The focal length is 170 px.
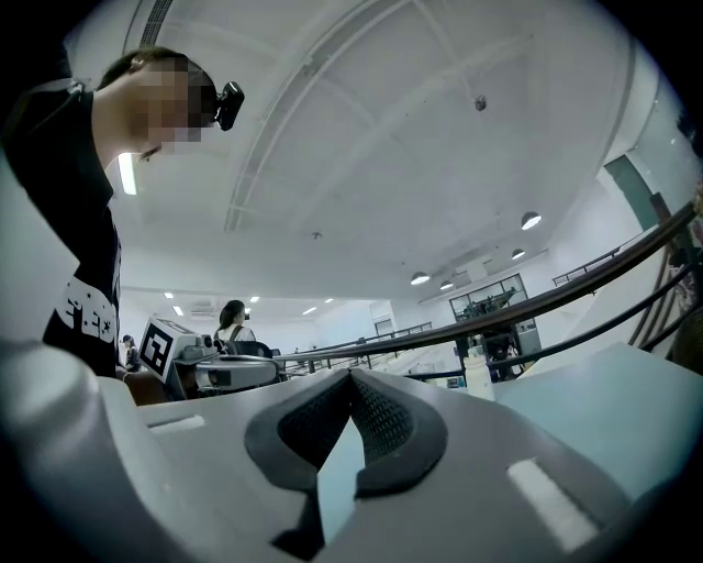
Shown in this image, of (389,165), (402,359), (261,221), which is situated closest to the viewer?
(389,165)

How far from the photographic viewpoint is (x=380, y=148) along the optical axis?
89.62 inches

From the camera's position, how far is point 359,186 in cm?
292.4

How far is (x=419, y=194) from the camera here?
3.306 meters

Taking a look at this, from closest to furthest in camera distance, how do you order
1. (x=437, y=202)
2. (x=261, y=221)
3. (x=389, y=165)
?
(x=389, y=165) < (x=261, y=221) < (x=437, y=202)

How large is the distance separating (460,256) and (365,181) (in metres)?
5.229

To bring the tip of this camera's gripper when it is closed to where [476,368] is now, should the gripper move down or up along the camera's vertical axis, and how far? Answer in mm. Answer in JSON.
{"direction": "down", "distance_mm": 207}

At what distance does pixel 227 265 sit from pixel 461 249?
727.6cm

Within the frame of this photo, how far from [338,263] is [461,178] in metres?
3.691

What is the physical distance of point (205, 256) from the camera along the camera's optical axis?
2.501m

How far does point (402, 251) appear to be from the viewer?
523.5cm

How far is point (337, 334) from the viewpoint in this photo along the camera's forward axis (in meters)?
6.632

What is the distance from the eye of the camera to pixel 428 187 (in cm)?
315.6

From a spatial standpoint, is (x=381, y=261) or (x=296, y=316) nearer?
(x=381, y=261)

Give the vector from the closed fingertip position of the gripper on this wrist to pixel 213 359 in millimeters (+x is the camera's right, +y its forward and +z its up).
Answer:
(-190, 81, -56)

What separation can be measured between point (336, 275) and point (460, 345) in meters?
3.897

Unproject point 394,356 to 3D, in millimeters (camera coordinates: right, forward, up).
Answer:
(1565, 5397, -2536)

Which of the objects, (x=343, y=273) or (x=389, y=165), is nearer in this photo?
(x=389, y=165)

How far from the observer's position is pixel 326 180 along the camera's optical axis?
2.631m

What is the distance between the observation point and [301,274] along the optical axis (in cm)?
379.0

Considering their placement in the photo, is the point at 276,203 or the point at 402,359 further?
the point at 402,359

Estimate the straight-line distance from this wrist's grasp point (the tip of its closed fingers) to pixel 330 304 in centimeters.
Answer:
684.1

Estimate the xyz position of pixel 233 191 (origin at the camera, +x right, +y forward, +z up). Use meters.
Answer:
(-1.824, 2.084, 1.444)

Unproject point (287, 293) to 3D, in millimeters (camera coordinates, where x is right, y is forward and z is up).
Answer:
(-1387, 3532, -200)

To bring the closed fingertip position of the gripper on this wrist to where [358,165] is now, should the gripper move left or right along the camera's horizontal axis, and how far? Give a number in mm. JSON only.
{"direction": "right", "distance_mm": 157}

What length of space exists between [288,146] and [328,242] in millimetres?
2508

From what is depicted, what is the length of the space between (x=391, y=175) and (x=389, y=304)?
448.3 centimetres
